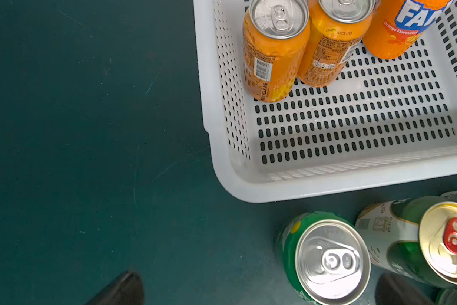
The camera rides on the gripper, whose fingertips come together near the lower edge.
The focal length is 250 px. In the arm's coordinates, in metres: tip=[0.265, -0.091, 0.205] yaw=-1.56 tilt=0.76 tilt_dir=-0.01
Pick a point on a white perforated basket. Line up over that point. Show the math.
White perforated basket: at (407, 175)
Spot straight below the gripper: (256, 247)
Offset right in the picture ≈ 0.123 m
Offset up in the picture ≈ 0.058 m
Picture right, in the arm's axes = (cos(yaw), sin(yaw)) = (cos(-1.56), sin(-1.56)) = (0.011, -1.000)
Picture up, in the arm's axes = (-sin(yaw), cos(yaw)) = (1.000, 0.011)
Move = offset right × picture right + offset up × picture up = 0.123 × (0.011, -1.000) + 0.058 × (1.000, 0.011) = (0.059, -0.122) m
Goal = tip + move = (0.265, -0.091) + (0.059, -0.122) = (0.324, -0.213) m
Length of the move = √(0.059² + (-0.122)²) = 0.136 m
Lined up already (within 0.02 m)? 0.136 ≥ 0.02, so no
